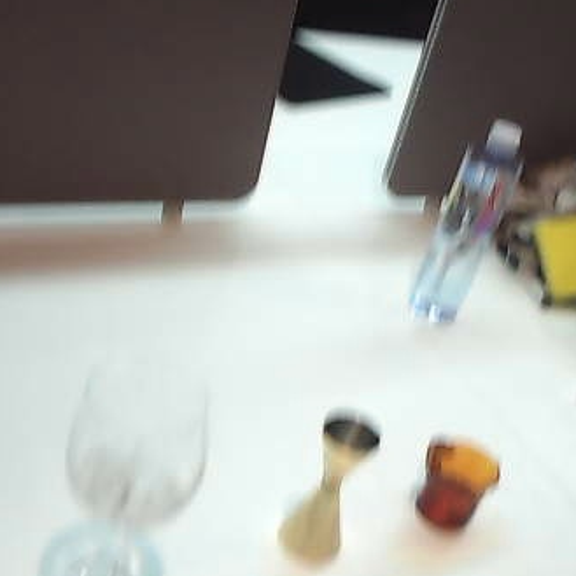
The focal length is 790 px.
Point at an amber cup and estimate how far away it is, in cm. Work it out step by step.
Pixel: (461, 470)
Edge pixels: (448, 530), (468, 443)
Span in pixels = sqrt((468 - 448)**2 + (530 - 443)**2) = 89 px
Real span ~ 7.6 cm
Distance from the camera = focal length * real span / span in pixels = 790 * 7.6 / 89 = 67.5 cm
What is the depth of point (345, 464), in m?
0.562
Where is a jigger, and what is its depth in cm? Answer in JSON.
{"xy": [309, 531], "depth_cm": 60.7}
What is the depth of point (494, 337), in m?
0.946
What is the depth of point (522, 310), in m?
1.012
